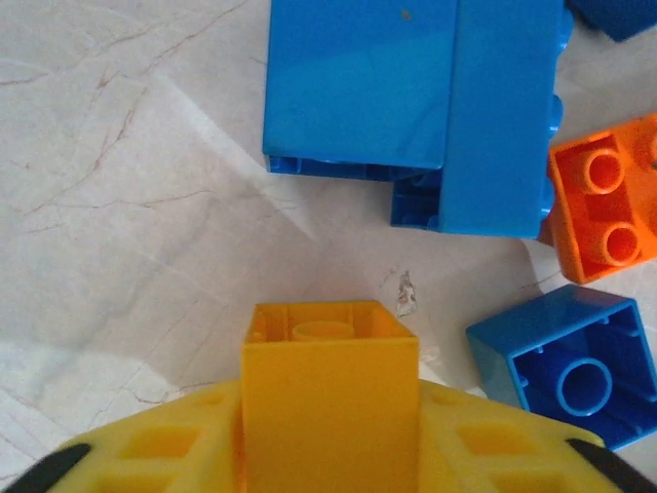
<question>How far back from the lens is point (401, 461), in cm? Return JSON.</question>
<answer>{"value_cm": 7.3}</answer>
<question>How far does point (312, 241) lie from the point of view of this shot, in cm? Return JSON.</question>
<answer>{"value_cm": 10.0}</answer>
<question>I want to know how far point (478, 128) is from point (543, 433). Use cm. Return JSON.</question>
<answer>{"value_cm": 5.2}</answer>
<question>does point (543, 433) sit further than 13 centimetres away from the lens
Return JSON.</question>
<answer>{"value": false}</answer>
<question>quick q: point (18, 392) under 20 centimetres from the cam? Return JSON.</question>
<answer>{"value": true}</answer>
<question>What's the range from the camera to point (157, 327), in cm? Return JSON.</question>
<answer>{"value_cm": 9.8}</answer>
